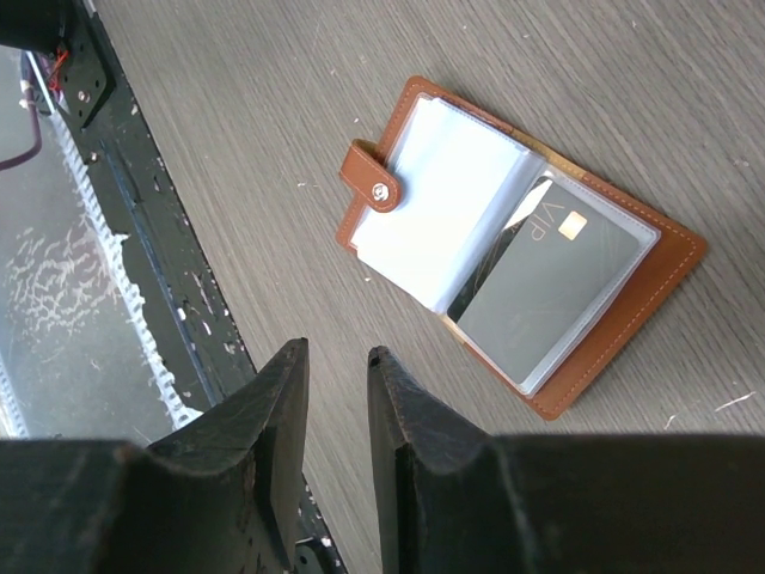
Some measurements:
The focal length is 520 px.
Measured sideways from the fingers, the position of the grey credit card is 3.8in to the right.
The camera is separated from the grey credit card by 9.2in.
